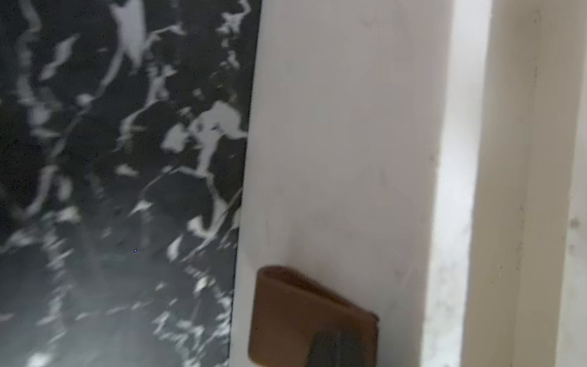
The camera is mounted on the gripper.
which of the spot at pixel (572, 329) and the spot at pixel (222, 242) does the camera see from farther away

the spot at pixel (222, 242)

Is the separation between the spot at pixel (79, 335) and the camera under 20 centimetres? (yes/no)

yes

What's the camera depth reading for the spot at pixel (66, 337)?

12.6 centimetres

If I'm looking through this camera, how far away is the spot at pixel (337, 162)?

10.8 centimetres

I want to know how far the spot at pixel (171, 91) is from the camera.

12.7 centimetres

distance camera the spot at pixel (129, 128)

12.3 centimetres

